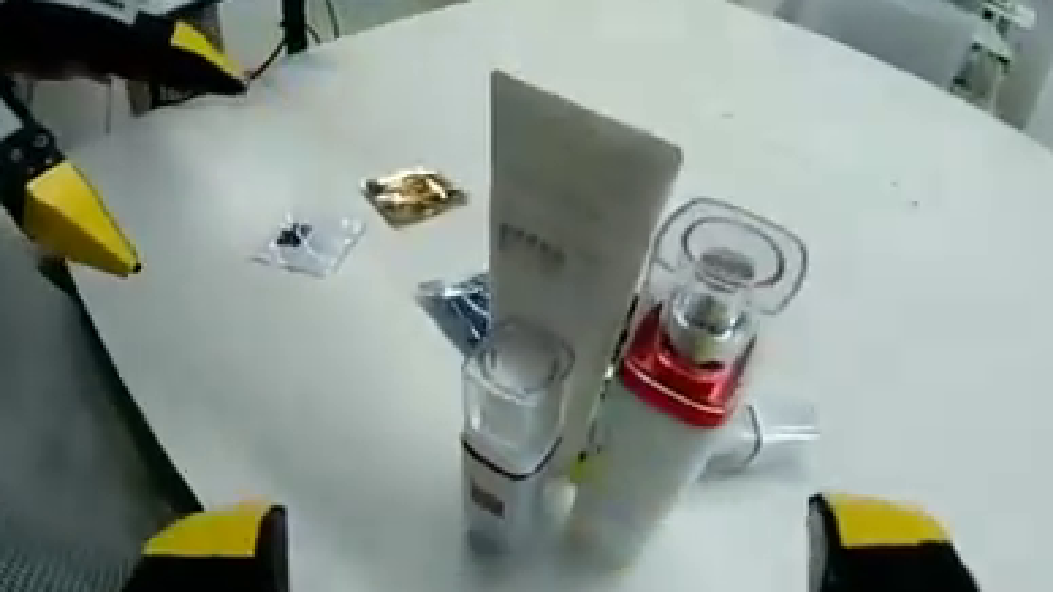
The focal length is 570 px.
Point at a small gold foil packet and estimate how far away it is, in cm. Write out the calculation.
Position in the image: (413, 194)
Edge pixels: (374, 205), (455, 185)
Size in the image = √((455 - 374)² + (205 - 185)²) = 83 px
Actual size ≈ 6.5 cm
Distance = focal length × actual size / size in the image = 570 × 6.5 / 83 = 44.6 cm
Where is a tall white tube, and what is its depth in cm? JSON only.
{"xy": [568, 243], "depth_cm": 15.9}
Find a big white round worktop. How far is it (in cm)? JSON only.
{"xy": [989, 338], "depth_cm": 35.5}
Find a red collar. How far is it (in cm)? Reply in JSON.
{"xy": [677, 378], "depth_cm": 15.2}
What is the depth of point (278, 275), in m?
0.347
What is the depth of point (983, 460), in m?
0.268
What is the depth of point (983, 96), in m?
2.134
